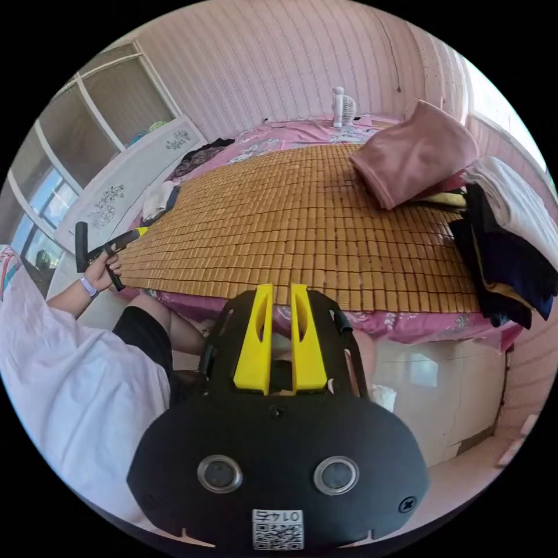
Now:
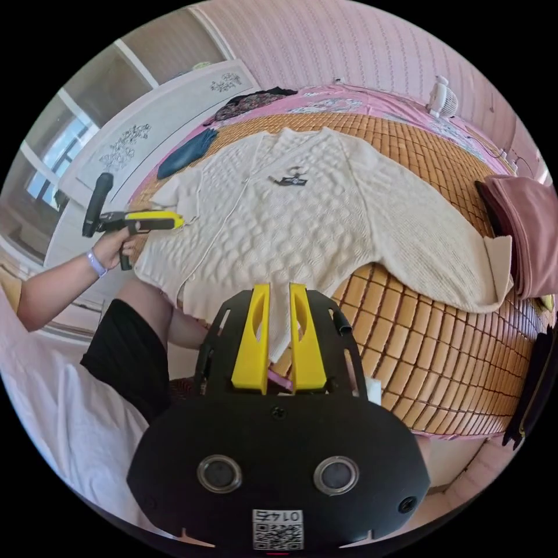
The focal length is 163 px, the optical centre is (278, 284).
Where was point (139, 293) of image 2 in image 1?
[144, 301]
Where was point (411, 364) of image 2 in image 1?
[296, 273]
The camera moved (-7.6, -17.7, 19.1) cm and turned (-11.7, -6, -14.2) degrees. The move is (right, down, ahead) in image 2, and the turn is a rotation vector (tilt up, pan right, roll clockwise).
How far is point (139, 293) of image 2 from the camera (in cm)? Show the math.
Match in image 1: (144, 301)
Lens distortion: too large to triangulate
Estimated depth ≈ 32.3 cm
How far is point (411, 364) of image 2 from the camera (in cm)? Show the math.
Match in image 1: (296, 273)
Lens distortion: too large to triangulate
Estimated depth ≈ 14.6 cm
